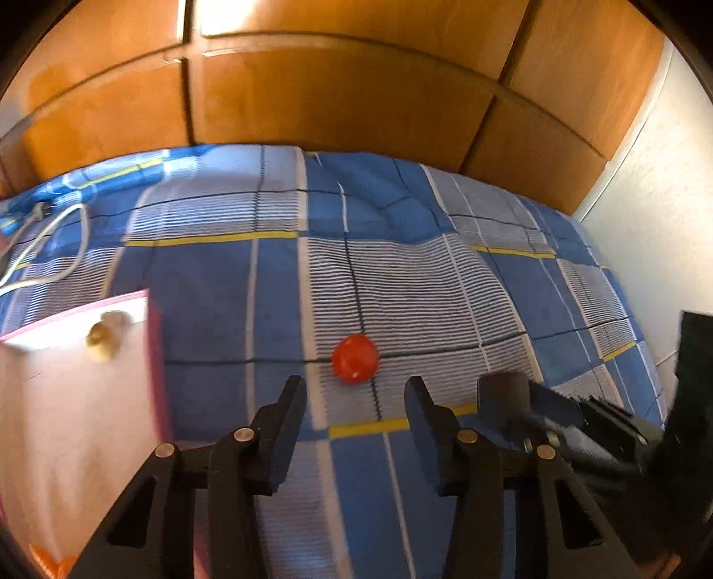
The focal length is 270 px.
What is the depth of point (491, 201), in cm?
31.7
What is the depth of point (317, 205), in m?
0.232
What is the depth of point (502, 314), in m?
0.206
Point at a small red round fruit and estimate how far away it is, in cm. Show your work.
Location: (355, 364)
Edges: (352, 334), (358, 384)
Apparent size = √((358 - 352)² + (384 - 334)²) = 50 px
Actual size ≈ 3.1 cm
Depth = focal length · actual size / apparent size = 270 · 3.1 / 50 = 16.7 cm
